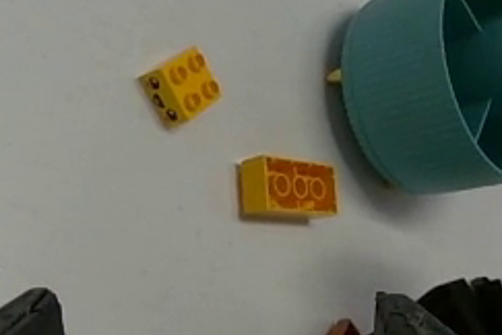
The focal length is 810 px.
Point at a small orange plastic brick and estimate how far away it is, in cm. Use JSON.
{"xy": [180, 87], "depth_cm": 42.9}
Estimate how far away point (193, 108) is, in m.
0.430
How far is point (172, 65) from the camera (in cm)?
42.8
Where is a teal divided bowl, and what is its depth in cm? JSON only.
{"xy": [451, 67], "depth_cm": 52.3}
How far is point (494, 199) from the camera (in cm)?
69.5
